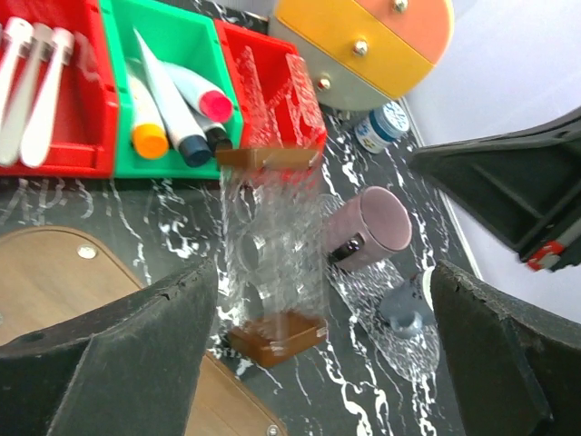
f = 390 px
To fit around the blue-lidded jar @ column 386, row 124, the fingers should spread 6.2 cm.
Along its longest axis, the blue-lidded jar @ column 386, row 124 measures 9.0 cm.
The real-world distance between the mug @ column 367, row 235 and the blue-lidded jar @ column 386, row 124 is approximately 25.4 cm.
